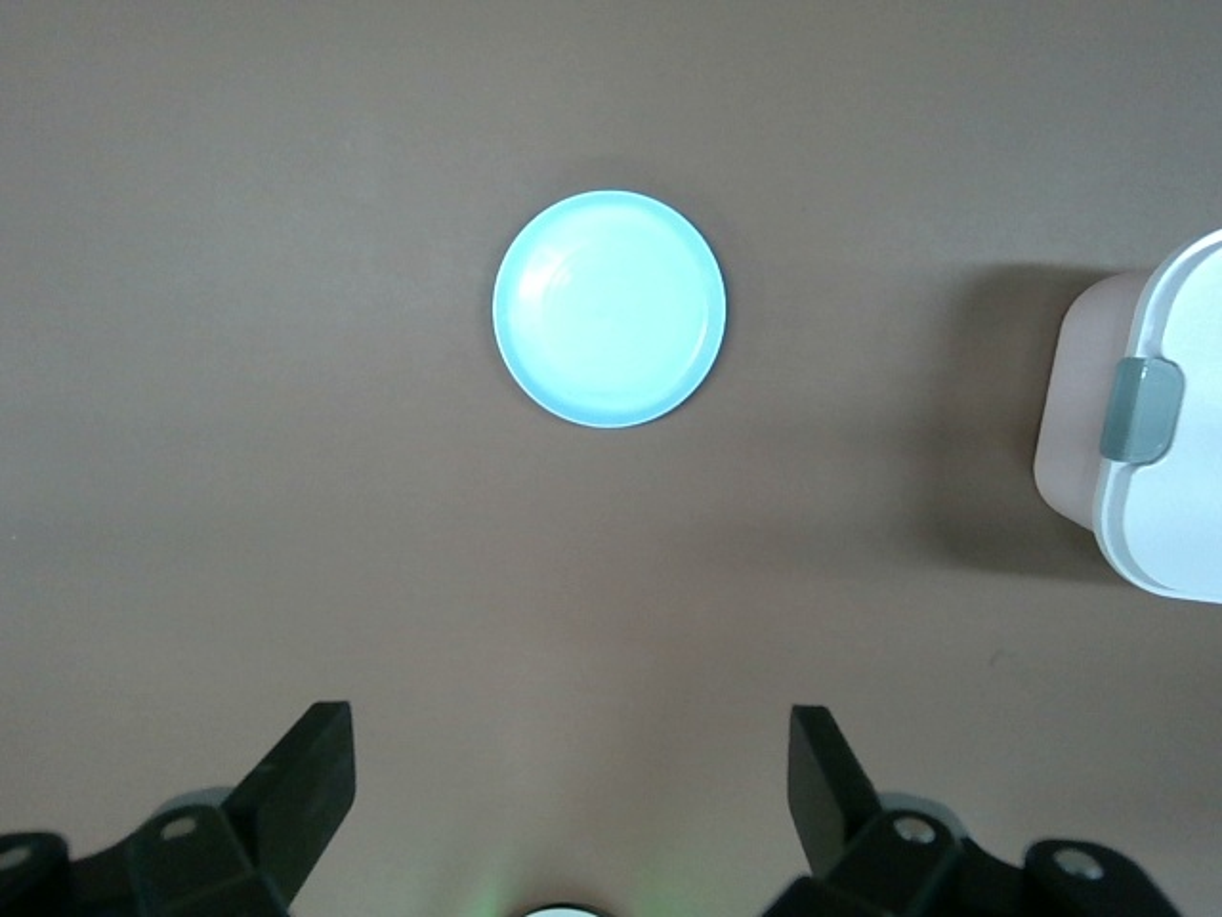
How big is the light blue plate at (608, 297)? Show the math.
Actual size ~ 18.4 cm
Opposite edges: (609, 191), (609, 426)
Size in the image = 426 - 191 = 235 px
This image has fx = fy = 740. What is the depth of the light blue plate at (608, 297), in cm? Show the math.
Distance = focal length * actual size / size in the image = 740 * 18.4 / 235 = 57.9 cm
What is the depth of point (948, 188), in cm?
58.1
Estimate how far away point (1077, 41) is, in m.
0.56
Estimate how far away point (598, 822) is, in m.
0.69
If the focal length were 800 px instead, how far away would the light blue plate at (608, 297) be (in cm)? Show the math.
Distance = focal length * actual size / size in the image = 800 * 18.4 / 235 = 62.6 cm
